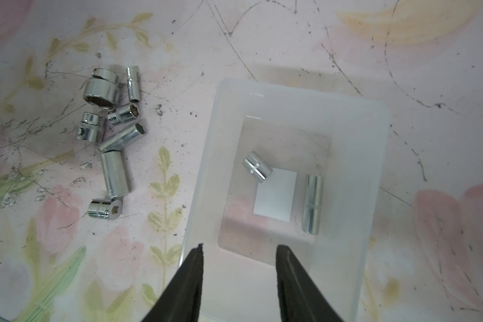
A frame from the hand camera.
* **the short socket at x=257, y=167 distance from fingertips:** 10.3 cm
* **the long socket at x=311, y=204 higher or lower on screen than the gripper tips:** higher
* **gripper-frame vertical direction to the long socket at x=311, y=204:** down
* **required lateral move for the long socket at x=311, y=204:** right
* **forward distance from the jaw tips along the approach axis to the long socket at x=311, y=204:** 6.9 cm
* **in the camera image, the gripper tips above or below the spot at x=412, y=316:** above
